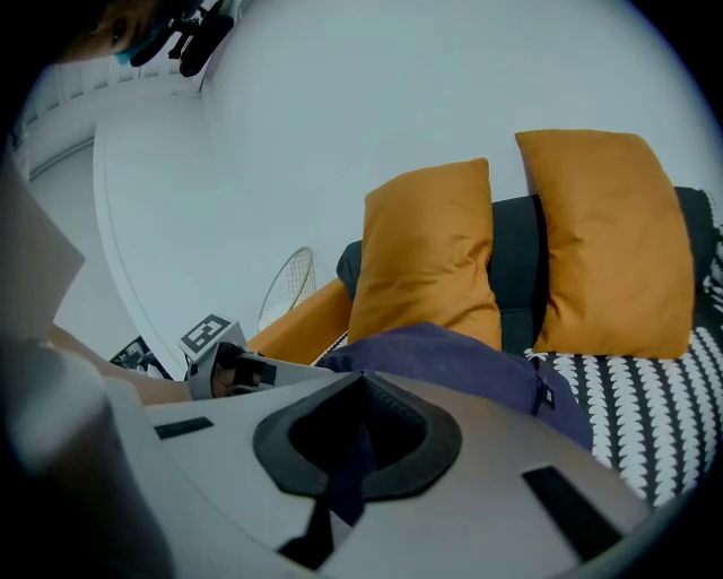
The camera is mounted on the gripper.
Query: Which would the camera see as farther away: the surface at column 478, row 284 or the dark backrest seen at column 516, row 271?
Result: dark backrest seen at column 516, row 271
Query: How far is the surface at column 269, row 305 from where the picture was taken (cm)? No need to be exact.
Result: 110
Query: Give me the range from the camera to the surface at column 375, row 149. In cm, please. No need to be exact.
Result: 49
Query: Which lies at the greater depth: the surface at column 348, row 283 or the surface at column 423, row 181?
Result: surface at column 348, row 283
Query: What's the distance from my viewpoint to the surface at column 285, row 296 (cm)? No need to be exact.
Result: 109
